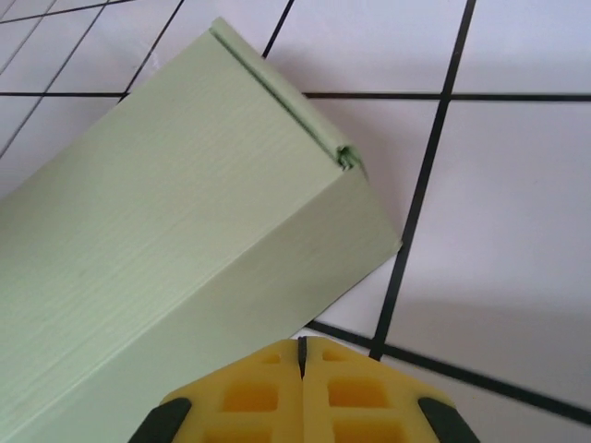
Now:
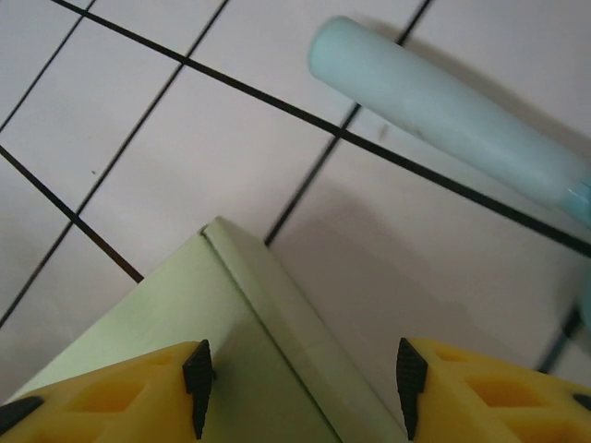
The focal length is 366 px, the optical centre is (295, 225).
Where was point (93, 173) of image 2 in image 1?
[134, 67]
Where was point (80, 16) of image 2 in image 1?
[103, 6]
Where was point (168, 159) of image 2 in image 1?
[191, 33]
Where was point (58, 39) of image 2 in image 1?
[88, 24]
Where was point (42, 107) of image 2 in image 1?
[82, 59]
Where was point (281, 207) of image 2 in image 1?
[280, 13]
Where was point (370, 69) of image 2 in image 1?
out of view
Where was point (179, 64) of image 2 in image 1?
out of view
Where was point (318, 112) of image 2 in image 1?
out of view
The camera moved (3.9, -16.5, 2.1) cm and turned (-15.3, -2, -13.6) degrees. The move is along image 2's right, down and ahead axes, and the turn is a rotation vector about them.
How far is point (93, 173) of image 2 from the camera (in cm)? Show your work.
In image 1: (134, 67)
Lens distortion: small
Corrected for the turn = (134, 67) rotated by (15.3, 2, 13.6) degrees = (182, -104)
Parallax in y = -104 - 173 = -277 px
Pixels from centre = -104 - 225 = -329 px
Depth = (focal length * move down - pixels from centre * move ahead) / parallax = (366 * (-16.5) - (-329) * 2.1) / (-277) = (-6039 - (-690.9)) / (-277) = -5348.1 / (-277) = 19.3 cm
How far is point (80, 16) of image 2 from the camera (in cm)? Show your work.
In image 1: (103, 6)
Lens distortion: small
Corrected for the turn = (103, 6) rotated by (15.3, 2, 13.6) degrees = (155, -202)
Parallax in y = -202 - 16 = -218 px
Pixels from centre = -202 - 225 = -427 px
Depth = (focal length * move down - pixels from centre * move ahead) / parallax = (366 * (-16.5) - (-427) * 2.1) / (-218) = (-6039 - (-896.7)) / (-218) = -5142.3 / (-218) = 23.6 cm
